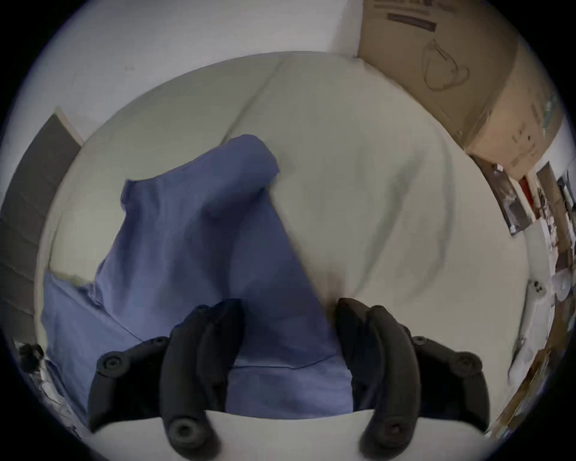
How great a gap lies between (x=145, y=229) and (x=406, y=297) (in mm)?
203

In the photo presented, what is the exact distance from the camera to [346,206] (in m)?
0.12

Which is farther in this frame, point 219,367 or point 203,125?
point 203,125

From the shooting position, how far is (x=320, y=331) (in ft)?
0.29

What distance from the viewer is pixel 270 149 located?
0.455 ft

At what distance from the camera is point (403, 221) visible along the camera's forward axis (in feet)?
0.37

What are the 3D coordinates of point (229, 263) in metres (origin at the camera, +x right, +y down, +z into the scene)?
(-0.037, 0.020, 0.101)

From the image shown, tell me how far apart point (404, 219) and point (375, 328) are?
0.289ft

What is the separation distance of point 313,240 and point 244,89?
0.834ft

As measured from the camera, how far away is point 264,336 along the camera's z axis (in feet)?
0.29

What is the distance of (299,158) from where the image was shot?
5.27 inches

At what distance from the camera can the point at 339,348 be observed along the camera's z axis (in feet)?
0.28

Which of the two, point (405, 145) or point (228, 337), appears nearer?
point (228, 337)

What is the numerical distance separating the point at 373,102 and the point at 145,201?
1.032 ft

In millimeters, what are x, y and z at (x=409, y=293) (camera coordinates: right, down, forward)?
(83, 43, 93)

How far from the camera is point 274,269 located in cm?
10.1

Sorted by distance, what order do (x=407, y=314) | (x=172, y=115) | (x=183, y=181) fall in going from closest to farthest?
(x=407, y=314), (x=183, y=181), (x=172, y=115)

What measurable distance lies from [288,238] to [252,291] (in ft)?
0.13

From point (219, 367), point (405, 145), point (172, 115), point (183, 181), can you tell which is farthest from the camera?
point (172, 115)

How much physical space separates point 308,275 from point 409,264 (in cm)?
7.5

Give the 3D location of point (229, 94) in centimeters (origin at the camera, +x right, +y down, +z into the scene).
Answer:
(-8.7, -20.4, 19.3)

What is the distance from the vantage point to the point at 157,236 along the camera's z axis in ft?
0.35

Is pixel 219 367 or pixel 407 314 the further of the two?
pixel 407 314
